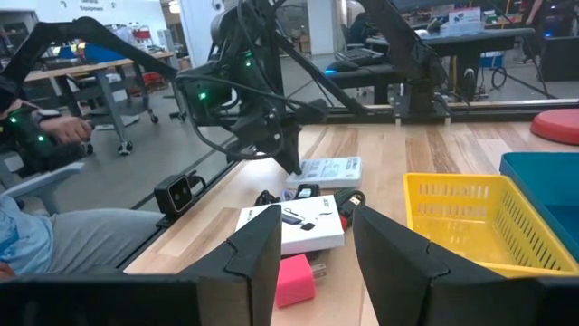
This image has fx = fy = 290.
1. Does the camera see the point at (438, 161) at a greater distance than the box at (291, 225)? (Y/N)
Y
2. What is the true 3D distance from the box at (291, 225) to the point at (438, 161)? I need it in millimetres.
approx. 329 millimetres
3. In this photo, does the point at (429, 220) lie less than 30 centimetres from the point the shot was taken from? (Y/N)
N
